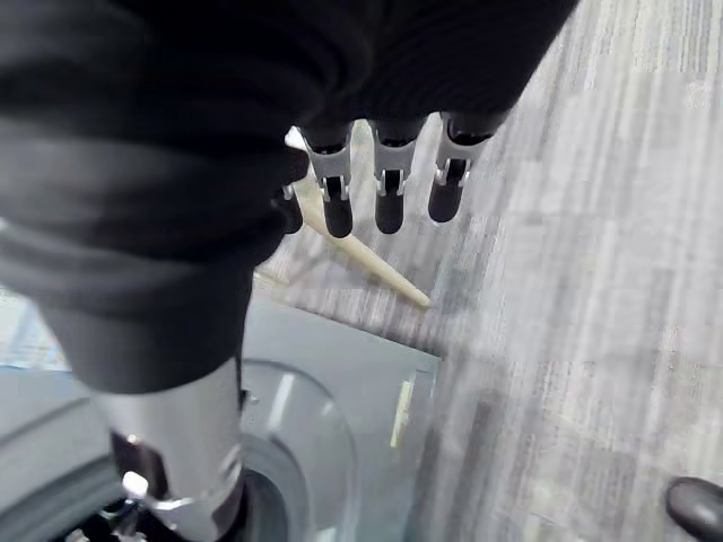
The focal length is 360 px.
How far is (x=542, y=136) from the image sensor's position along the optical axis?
75.4 centimetres

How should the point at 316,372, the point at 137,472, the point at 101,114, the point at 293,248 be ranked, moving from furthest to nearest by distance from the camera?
the point at 293,248 → the point at 316,372 → the point at 137,472 → the point at 101,114

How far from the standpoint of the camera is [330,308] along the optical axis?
90.0 cm

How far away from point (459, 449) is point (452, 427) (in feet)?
0.13

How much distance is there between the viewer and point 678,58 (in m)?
0.67

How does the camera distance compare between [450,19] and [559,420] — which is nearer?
[450,19]

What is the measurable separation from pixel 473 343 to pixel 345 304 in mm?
318

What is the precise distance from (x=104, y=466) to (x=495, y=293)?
66.8cm

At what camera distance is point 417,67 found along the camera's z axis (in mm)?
67

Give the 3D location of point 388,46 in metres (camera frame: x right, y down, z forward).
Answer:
(0.007, -0.041, 0.061)

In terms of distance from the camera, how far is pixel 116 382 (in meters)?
0.06

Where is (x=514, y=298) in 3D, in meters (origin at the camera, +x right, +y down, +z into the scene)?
(0.328, 0.020, 0.689)

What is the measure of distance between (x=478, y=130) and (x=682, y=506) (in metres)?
0.67

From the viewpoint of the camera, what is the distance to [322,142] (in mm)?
134

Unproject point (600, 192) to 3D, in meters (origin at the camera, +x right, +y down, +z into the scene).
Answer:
(0.481, -0.180, 0.672)

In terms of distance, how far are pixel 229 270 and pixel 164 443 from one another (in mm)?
42

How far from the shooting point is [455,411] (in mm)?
686

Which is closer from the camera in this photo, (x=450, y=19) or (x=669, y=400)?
(x=450, y=19)

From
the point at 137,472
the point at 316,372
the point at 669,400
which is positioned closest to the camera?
the point at 137,472

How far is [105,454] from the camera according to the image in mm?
225

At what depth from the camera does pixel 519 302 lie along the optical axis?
2.241 ft

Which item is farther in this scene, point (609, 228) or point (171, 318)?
point (609, 228)

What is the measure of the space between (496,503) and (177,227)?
2.433 ft
